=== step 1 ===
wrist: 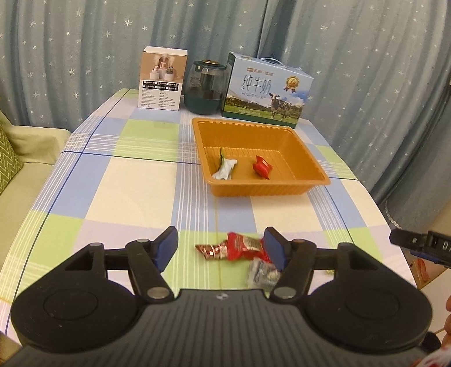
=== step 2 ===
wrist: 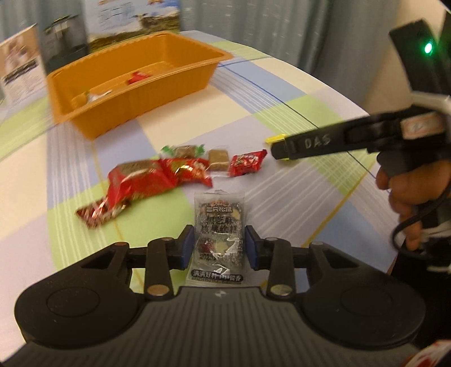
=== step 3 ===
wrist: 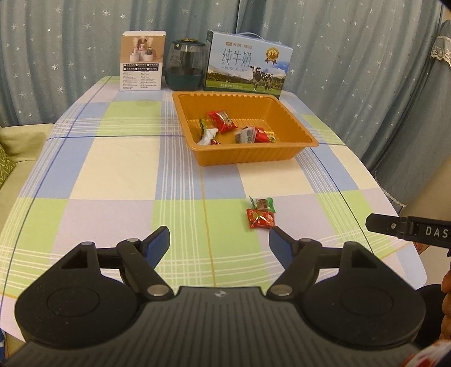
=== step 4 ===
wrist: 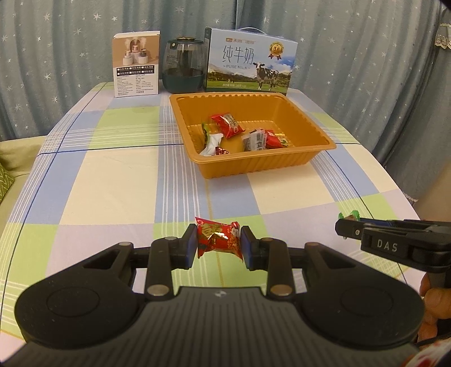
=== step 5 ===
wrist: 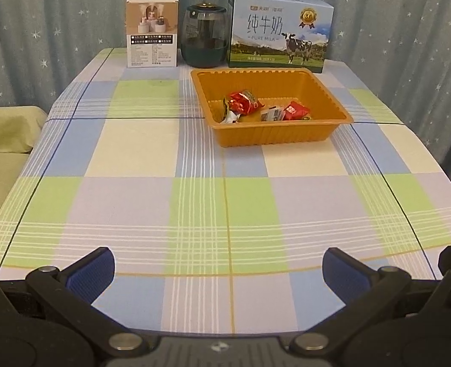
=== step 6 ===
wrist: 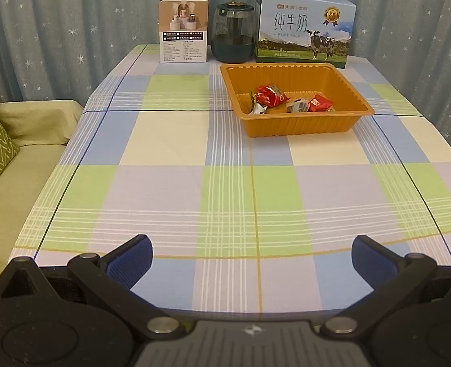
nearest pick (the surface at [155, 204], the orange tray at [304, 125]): The surface at [155, 204].
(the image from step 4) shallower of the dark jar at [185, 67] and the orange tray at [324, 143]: The orange tray.
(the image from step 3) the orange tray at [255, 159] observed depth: 0.406 m.
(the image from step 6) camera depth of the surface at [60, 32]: 0.915 m.
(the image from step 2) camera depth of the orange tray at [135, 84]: 0.214 m.
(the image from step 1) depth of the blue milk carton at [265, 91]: 0.636 m.
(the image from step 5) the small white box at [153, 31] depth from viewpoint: 0.728 m.
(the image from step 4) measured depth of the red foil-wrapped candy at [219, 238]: 0.143 m.
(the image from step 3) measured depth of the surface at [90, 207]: 0.273 m.
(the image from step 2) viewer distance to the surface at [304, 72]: 0.419 m.
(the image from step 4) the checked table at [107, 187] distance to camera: 0.294 m.
